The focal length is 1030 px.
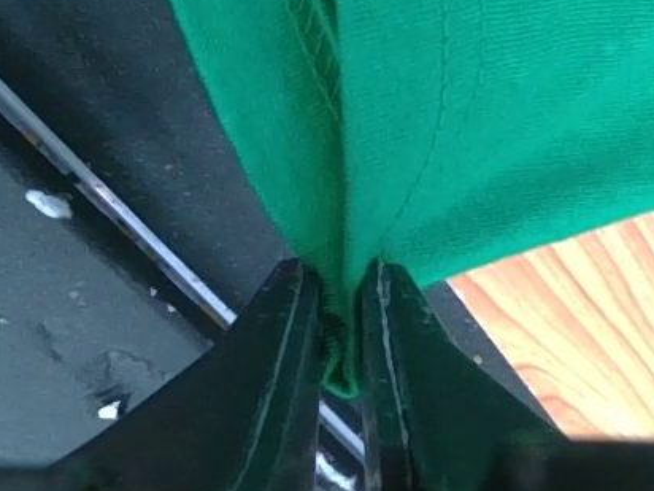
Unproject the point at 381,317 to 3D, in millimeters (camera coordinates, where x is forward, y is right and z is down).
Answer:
(116, 6, 8)

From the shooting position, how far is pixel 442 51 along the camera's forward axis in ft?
0.469

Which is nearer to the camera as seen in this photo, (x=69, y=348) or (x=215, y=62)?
(x=215, y=62)

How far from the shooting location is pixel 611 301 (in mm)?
198

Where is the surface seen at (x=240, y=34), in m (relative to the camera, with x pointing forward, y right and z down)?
(0.135, -0.011, -0.028)

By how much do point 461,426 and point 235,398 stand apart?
20 millimetres

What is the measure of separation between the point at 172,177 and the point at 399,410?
3.55 inches

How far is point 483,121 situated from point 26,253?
72 mm

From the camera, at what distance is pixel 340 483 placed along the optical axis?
20.6cm

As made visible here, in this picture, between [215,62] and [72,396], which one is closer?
[215,62]

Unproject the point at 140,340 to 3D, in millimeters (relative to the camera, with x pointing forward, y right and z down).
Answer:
(173, -31, 16)

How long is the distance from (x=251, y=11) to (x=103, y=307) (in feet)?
0.191

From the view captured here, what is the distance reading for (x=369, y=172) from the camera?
143mm

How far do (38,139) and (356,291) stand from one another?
0.057 metres

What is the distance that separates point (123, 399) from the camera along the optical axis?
0.179m

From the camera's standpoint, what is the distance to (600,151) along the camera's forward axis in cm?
16.1

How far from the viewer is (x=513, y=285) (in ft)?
0.620

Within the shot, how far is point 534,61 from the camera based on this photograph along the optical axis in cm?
14.9

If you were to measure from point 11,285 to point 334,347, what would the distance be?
0.055 meters

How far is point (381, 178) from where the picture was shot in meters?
0.144
